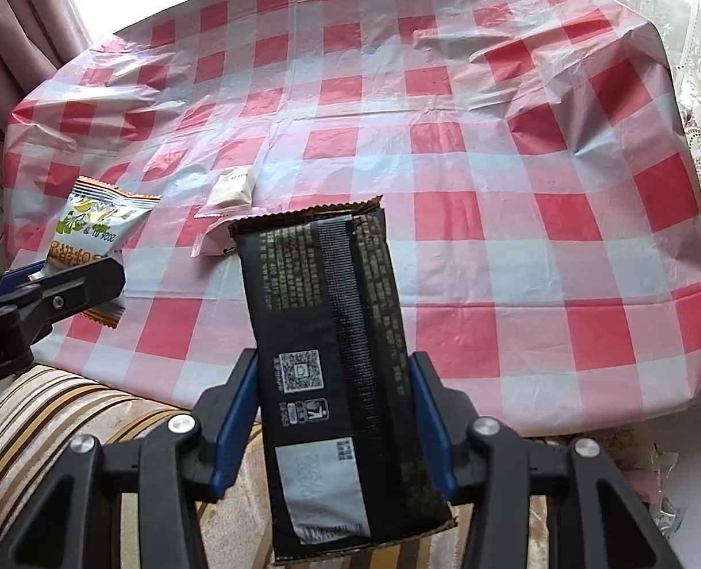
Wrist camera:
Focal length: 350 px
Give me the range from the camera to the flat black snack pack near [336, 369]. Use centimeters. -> 11.1
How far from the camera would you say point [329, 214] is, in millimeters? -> 130
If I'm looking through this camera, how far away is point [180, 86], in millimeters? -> 472
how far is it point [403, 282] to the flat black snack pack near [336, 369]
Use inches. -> 6.0
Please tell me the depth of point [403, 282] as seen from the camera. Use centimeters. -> 25.5
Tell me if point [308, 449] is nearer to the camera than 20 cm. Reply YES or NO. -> YES
